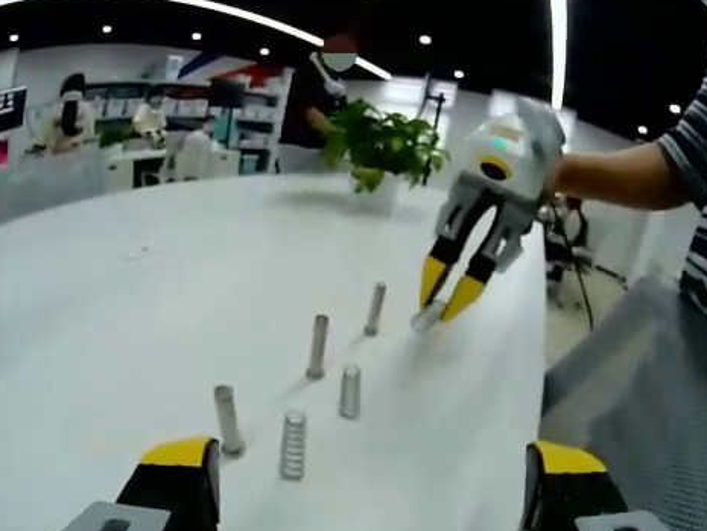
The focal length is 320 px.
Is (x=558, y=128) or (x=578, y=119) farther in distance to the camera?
(x=578, y=119)

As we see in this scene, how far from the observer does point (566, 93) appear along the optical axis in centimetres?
334.9

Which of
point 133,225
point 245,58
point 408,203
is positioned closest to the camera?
point 133,225

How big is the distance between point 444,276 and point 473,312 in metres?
0.18

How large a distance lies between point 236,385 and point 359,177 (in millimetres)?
720

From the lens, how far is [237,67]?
14.112 feet

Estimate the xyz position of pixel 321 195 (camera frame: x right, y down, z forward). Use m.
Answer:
(-0.110, -0.238, 1.076)

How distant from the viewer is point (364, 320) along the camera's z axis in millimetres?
369

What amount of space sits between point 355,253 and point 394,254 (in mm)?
81

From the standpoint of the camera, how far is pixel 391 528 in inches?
5.61

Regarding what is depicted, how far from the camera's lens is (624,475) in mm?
141

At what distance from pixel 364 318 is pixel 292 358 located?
114mm

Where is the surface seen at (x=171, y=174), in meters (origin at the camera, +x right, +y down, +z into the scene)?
(-1.601, -0.822, 2.421)

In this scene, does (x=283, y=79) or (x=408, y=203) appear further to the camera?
(x=283, y=79)

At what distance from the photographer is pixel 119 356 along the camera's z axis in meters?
0.23

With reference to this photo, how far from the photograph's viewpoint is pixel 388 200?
92.5cm

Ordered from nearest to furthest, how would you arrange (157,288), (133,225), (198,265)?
(157,288) → (198,265) → (133,225)

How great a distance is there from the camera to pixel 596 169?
277 mm

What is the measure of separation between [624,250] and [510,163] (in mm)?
4987

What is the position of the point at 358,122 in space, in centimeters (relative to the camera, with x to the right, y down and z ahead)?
(0.7, -41.0, 85.8)

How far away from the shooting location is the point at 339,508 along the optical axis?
0.502 ft

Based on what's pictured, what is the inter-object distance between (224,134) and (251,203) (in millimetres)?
3215

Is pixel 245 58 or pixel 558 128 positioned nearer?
pixel 558 128
